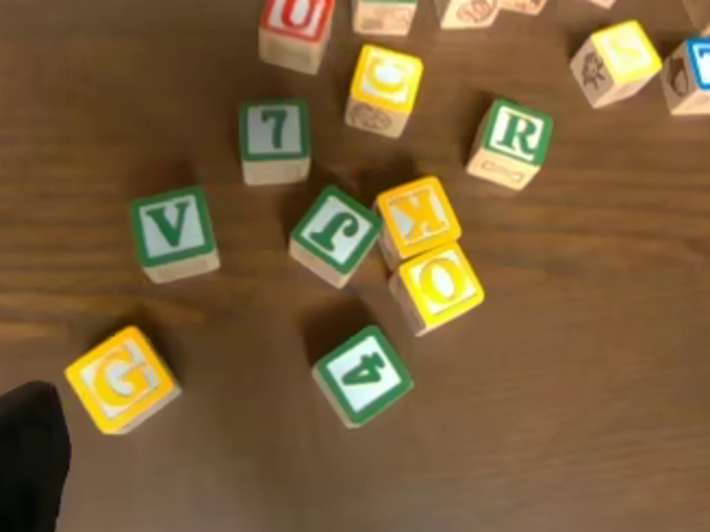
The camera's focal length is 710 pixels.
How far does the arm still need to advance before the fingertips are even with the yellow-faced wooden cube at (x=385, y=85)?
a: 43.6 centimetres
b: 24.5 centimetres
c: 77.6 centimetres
b
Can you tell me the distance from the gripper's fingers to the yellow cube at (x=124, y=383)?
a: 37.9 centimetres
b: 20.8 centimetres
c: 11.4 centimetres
b
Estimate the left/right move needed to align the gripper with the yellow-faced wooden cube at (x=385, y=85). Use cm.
0.8 centimetres to the left
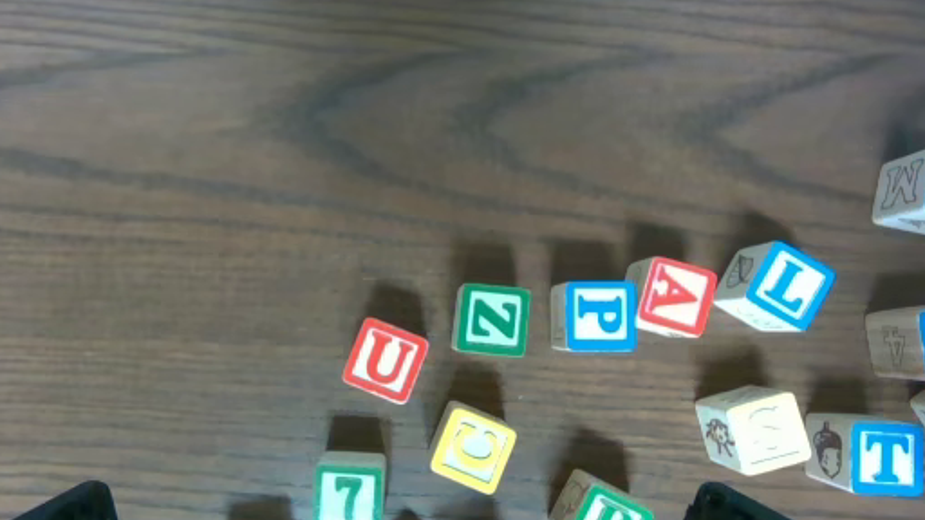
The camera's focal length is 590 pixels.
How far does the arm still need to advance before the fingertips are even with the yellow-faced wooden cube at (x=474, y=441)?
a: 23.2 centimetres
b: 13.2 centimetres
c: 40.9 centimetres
b
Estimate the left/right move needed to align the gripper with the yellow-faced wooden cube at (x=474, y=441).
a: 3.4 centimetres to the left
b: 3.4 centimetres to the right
b
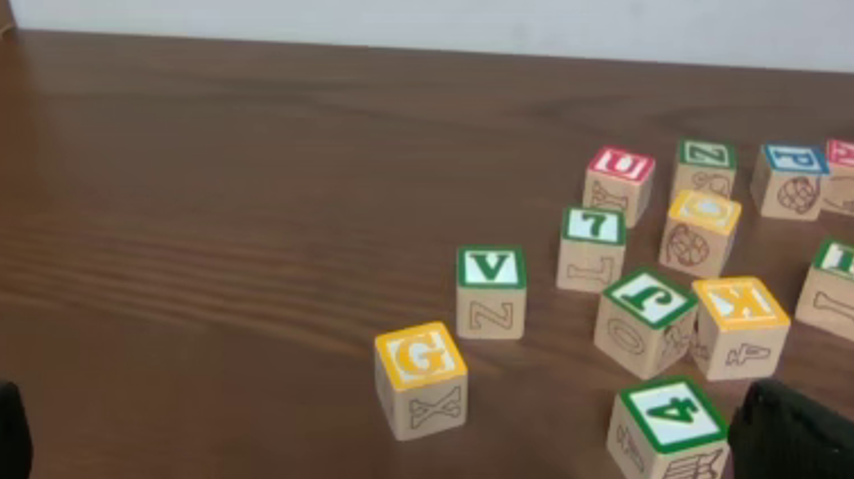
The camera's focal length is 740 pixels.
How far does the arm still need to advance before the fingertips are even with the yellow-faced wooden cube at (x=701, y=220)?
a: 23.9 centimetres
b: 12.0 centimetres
a
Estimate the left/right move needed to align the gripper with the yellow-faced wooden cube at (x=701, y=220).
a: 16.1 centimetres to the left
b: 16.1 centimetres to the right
b
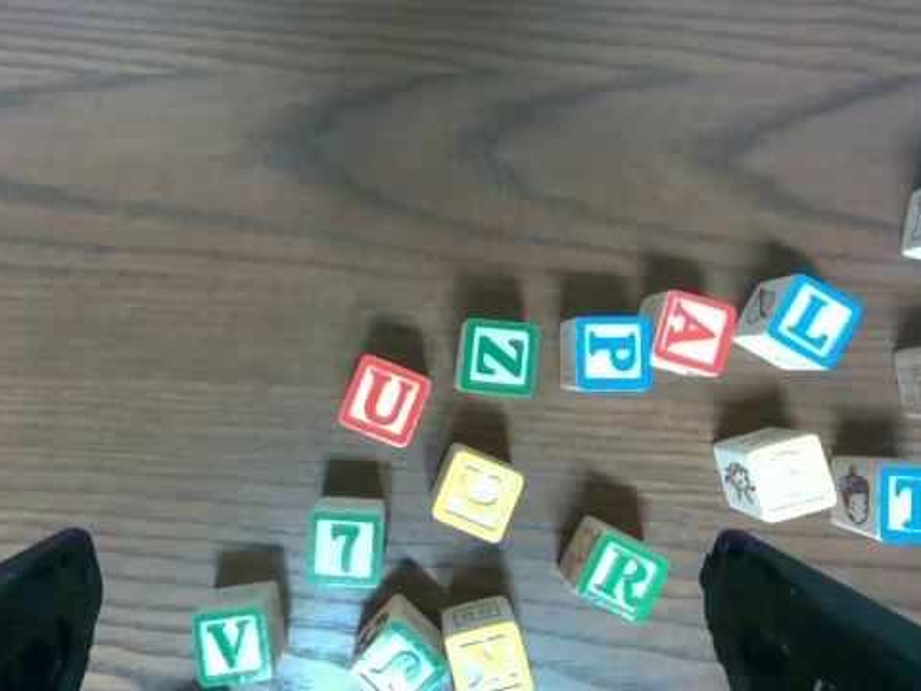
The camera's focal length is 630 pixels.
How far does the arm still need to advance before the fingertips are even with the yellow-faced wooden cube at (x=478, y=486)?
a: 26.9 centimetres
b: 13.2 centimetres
b
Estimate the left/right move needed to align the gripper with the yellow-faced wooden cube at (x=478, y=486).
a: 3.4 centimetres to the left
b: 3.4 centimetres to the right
b
